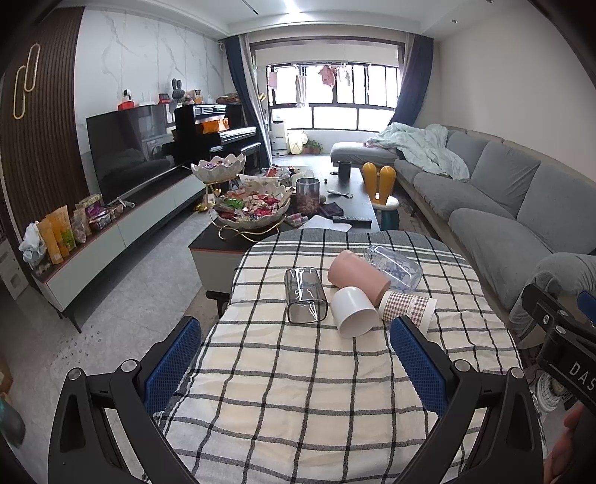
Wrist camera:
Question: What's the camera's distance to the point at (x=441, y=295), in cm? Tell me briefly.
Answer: About 40.9 centimetres.

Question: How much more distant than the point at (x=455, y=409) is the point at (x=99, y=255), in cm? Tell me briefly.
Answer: About 97.7 centimetres.

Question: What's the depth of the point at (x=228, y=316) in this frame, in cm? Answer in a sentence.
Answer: It's 39.9 centimetres away.

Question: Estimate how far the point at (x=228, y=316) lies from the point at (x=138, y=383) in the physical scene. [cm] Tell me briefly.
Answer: approx 35.8 centimetres

